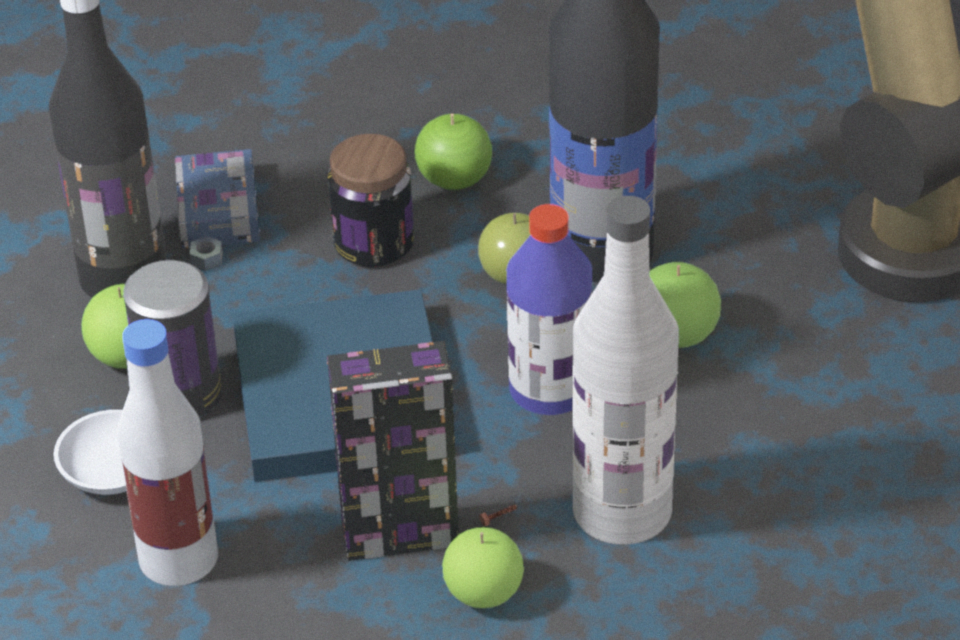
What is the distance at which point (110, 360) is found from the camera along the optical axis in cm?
208.9

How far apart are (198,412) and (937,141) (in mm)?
625

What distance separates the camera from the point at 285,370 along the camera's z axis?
2073 mm

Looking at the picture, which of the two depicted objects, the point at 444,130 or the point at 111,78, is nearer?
the point at 111,78

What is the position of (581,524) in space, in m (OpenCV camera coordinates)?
(0.077, 0.156, 1.973)

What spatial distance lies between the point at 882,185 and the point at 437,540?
474mm

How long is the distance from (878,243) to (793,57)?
30.9cm

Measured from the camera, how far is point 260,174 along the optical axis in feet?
7.53

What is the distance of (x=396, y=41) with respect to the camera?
2.44m

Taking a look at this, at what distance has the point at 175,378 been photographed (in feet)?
6.66

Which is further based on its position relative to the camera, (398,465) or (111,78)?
(111,78)

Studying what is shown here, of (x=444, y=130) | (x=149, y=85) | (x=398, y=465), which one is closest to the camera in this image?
(x=398, y=465)

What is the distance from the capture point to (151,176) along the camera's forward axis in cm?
212.0

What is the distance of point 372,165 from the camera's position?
2147 millimetres

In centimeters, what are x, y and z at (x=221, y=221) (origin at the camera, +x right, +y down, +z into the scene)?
(-22.1, -8.4, 220.9)

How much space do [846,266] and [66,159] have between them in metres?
0.65

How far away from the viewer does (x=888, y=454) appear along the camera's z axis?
202.5cm
